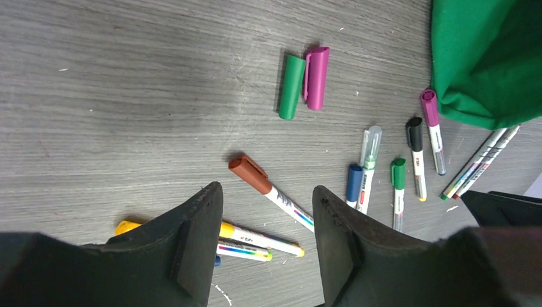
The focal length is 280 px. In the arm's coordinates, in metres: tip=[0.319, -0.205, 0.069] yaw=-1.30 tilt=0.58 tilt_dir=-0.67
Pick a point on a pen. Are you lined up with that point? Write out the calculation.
Pen: pixel (243, 166)
Going straight down, the gripper lands at: (231, 145)
Offset right in the picture ~ 0.005 m
Offset up in the picture ~ -0.013 m
Picture right, in the arm's axes = (cos(yaw), sin(yaw)) = (cos(-1.30), sin(-1.30)) = (0.267, -0.964)
Picture up, in the arm's axes = (-sin(yaw), cos(yaw)) = (0.964, 0.267)
Move = offset right * picture right + offset up * picture up = 0.005 * (0.267, -0.964) + (-0.013) * (0.964, 0.267) = (-0.011, -0.008) m
Goal = tip + move = (0.319, -0.205) + (-0.011, -0.008) = (0.308, -0.213) m
Distance to move = sqrt((-0.011)**2 + (-0.008)**2) = 0.014 m
Lined up (within 0.02 m)? 0.014 < 0.02, so yes
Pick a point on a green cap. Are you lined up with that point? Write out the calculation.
Green cap: pixel (294, 73)
Going straight down, the gripper lands at: (231, 145)
Offset right in the picture ~ 0.040 m
Offset up in the picture ~ 0.048 m
Picture right, in the arm's axes = (cos(yaw), sin(yaw)) = (cos(-1.30), sin(-1.30)) = (0.267, -0.964)
Picture up, in the arm's axes = (-sin(yaw), cos(yaw)) = (0.964, 0.267)
Move = offset right * picture right + offset up * picture up = 0.040 * (0.267, -0.964) + 0.048 * (0.964, 0.267) = (0.057, -0.026) m
Goal = tip + move = (0.319, -0.205) + (0.057, -0.026) = (0.376, -0.231) m
Distance to move = sqrt(0.057**2 + (-0.026)**2) = 0.063 m
Lined up (within 0.02 m)? 0.063 >= 0.02, so no
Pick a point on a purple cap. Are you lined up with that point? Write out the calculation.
Purple cap: pixel (317, 59)
Going straight down, the gripper lands at: (231, 145)
Offset right in the picture ~ 0.057 m
Offset up in the picture ~ 0.055 m
Picture right, in the arm's axes = (cos(yaw), sin(yaw)) = (cos(-1.30), sin(-1.30)) = (0.267, -0.964)
Picture up, in the arm's axes = (-sin(yaw), cos(yaw)) = (0.964, 0.267)
Move = offset right * picture right + offset up * picture up = 0.057 * (0.267, -0.964) + 0.055 * (0.964, 0.267) = (0.068, -0.040) m
Goal = tip + move = (0.319, -0.205) + (0.068, -0.040) = (0.387, -0.245) m
Distance to move = sqrt(0.068**2 + (-0.040)**2) = 0.079 m
Lined up (within 0.02 m)? 0.079 >= 0.02, so no
